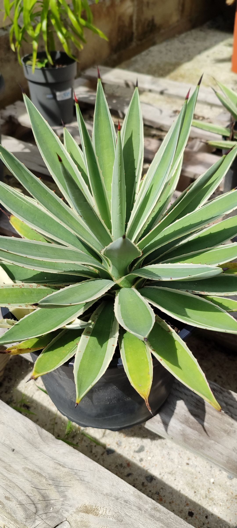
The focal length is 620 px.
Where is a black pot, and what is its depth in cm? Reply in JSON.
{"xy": [108, 395], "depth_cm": 117.0}
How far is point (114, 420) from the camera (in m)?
1.216
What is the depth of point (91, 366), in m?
1.056
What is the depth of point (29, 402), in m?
1.448
